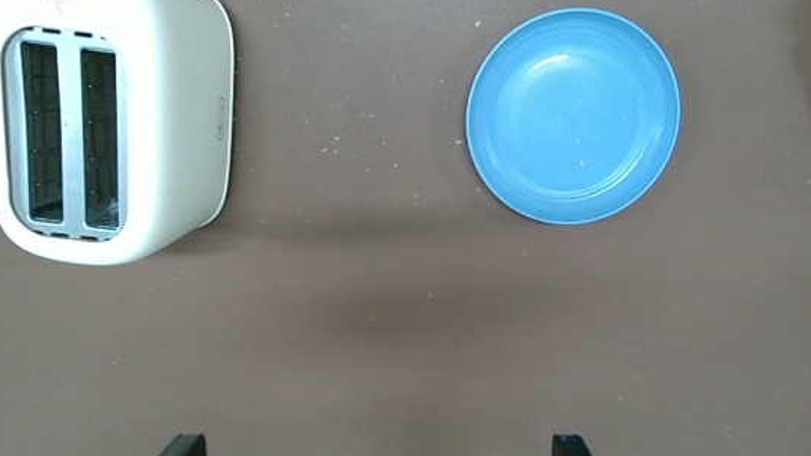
Say the white toaster is blown rightward. Does it drift toward the middle or the edge of the image?

the middle

Would the white toaster have to move leftward in the picture to reach its centre?

no

Suppose a robot must pull the blue plate @ x=575, y=103, not push it, so it lines up with the image centre. Which side of the blue plate @ x=575, y=103 should the gripper hold, left or right?

left

Would a small pan to the left move the blue plate @ x=575, y=103 closer to the edge of the picture?

yes

